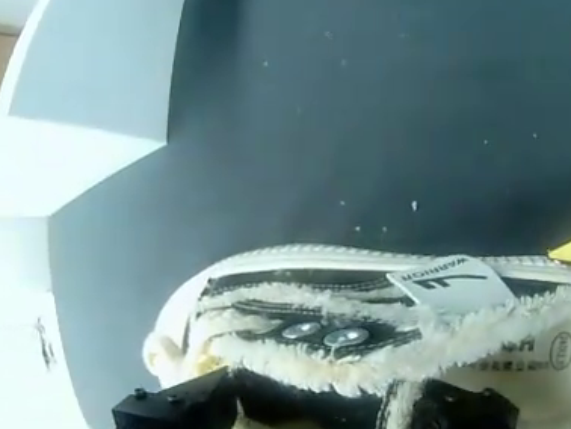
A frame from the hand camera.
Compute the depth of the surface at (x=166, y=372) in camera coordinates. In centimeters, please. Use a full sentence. From where the picture was taken, the surface at (x=166, y=372) is about 13.0 centimeters away.
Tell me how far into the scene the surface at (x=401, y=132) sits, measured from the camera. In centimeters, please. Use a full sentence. From the lens, the surface at (x=401, y=132) is about 15.5 centimeters away.
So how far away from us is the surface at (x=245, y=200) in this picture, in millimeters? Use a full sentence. Looking through the camera, the surface at (x=245, y=200) is about 205 millimeters away.
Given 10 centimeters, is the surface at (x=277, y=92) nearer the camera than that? nope
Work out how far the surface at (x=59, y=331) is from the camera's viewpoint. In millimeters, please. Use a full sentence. In camera coordinates, the surface at (x=59, y=331) has a depth of 433 millimeters.
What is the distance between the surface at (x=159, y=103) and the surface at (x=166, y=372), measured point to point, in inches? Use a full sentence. The real-world distance between the surface at (x=159, y=103) and the surface at (x=166, y=372) is approximately 8.3 inches.
